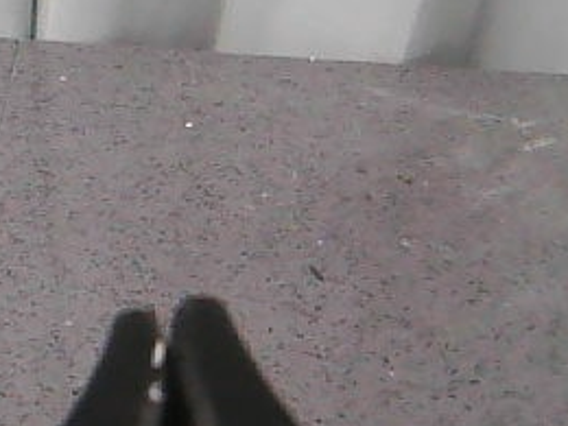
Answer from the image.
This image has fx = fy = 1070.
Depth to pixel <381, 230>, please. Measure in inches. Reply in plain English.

Measured from the camera, pixel <381, 230> is 22.2in away.

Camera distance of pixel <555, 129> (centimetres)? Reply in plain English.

Along the camera's viewing axis, pixel <555, 129> is 65.7cm out.

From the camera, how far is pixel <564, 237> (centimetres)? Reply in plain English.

The z-distance from the camera to pixel <564, 237> is 58.3cm.

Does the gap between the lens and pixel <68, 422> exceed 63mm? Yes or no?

Yes.

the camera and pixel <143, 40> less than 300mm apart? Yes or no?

No.

